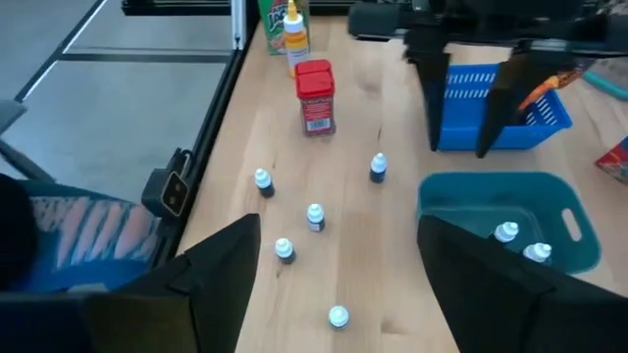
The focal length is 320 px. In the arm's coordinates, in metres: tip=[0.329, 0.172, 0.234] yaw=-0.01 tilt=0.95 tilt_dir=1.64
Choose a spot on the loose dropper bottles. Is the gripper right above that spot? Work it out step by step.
Loose dropper bottles: at (314, 215)
Where the gripper would land: (348, 332)
Error right in the picture ~ -0.030 m
Error up in the picture ~ 0.111 m
Picture right, in the arm's axes = (cos(yaw), sin(yaw)) = (cos(-0.01), sin(-0.01)) = (1.000, -0.010)
Picture up, in the arm's axes = (-sin(yaw), cos(yaw)) = (0.010, 1.000)
Move = error right * picture right + error up * picture up = -0.030 * (1.000, -0.010) + 0.111 * (0.010, 1.000) = (-0.029, 0.111) m
Goal = tip + move = (0.329, 0.172) + (-0.029, 0.111) = (0.300, 0.283) m
Length of the move = sqrt((-0.029)**2 + 0.111**2) = 0.115 m
Lined up (within 0.02 m)? 0.115 >= 0.02, so no
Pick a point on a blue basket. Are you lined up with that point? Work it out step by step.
Blue basket: at (515, 103)
Where the gripper would land: (348, 332)
Error right in the picture ~ 0.123 m
Error up in the picture ~ 0.117 m
Picture right, in the arm's axes = (cos(yaw), sin(yaw)) = (cos(-0.01), sin(-0.01)) = (1.000, -0.010)
Picture up, in the arm's axes = (-sin(yaw), cos(yaw)) = (0.010, 1.000)
Move = error right * picture right + error up * picture up = 0.123 * (1.000, -0.010) + 0.117 * (0.010, 1.000) = (0.124, 0.116) m
Goal = tip + move = (0.329, 0.172) + (0.124, 0.116) = (0.453, 0.288) m
Length of the move = sqrt(0.124**2 + 0.116**2) = 0.170 m
Lined up (within 0.02 m)? 0.170 >= 0.02, so no
